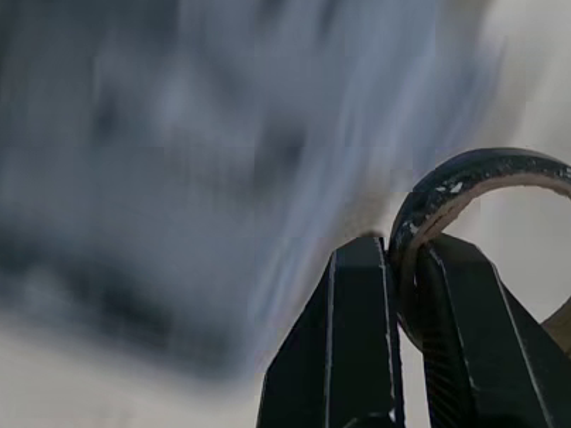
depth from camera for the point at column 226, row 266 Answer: approximately 0.166 meters
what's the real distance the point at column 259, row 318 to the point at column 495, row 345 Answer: approximately 0.111 meters
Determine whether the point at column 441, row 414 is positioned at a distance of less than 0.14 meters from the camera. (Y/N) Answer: Y
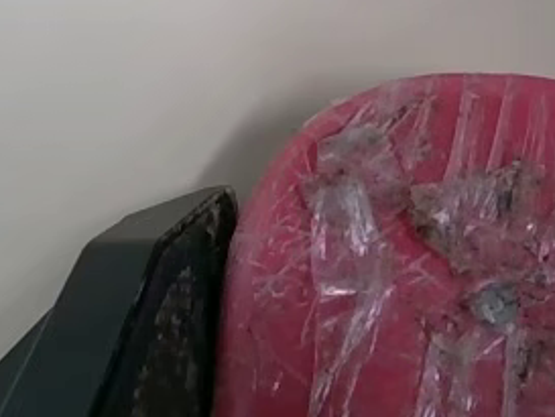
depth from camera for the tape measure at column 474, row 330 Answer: approximately 0.077 meters
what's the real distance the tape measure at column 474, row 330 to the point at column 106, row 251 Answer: approximately 0.036 meters
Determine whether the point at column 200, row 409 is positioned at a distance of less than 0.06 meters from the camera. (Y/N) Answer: N
